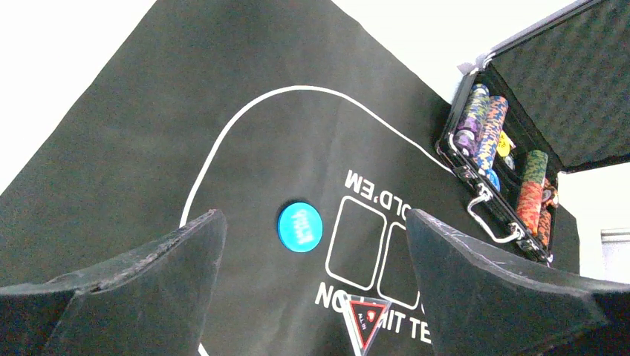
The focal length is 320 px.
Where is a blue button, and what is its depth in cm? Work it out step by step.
Position in the image: (300, 228)
Edge pixels: (299, 202), (299, 251)
Size in the image = 251 − 202 = 49 px
True size ≈ 4.9 cm
Depth = focal length × true size ÷ size in the image = 320 × 4.9 ÷ 49 = 32.0 cm
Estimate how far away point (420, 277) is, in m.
0.130
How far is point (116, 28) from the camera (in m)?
0.274
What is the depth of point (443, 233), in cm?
10.8
